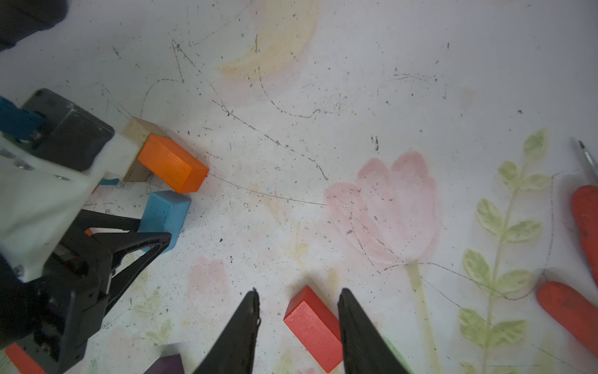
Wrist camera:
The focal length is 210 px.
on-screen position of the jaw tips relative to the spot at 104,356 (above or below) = above
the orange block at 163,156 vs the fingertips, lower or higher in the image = higher
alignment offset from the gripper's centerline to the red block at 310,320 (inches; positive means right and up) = 0.5, -3.9
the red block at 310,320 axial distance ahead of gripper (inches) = 2.2
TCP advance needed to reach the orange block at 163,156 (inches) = 5.5
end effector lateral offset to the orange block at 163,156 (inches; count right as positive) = -5.4
